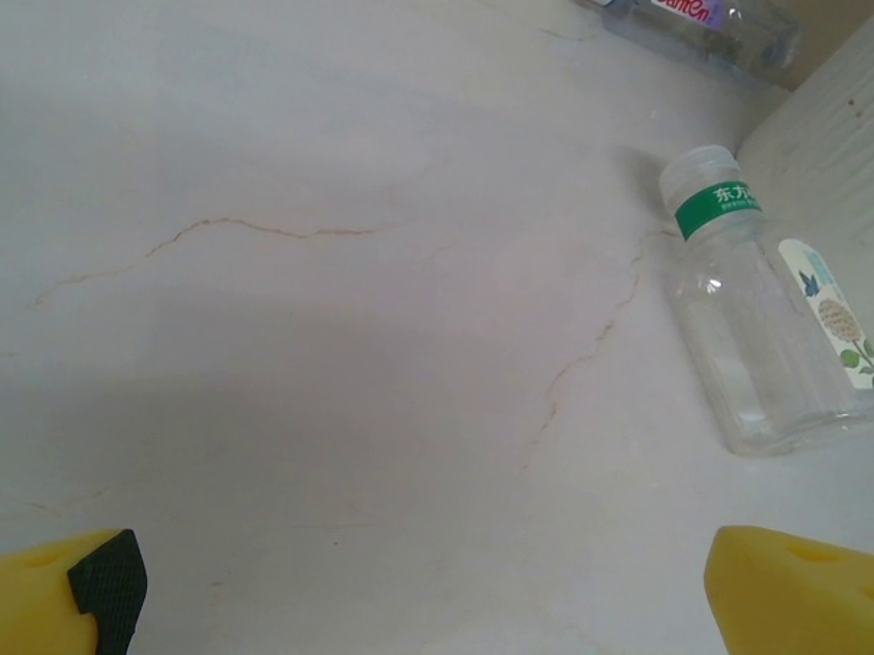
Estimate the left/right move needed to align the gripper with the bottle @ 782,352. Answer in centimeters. The horizontal offset in the image from the tool tip to the bottle @ 782,352 is 16.8 cm right.
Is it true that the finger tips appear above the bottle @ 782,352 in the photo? No.
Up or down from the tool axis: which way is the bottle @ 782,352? For pointing at the bottle @ 782,352, the required vertical shift in the end effector's frame is down.
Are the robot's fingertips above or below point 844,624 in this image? The robot's fingertips appear above point 844,624 in the image.
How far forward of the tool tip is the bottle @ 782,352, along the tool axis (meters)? Along the tool axis, the bottle @ 782,352 sits beyond the tool tip by 0.165 m.
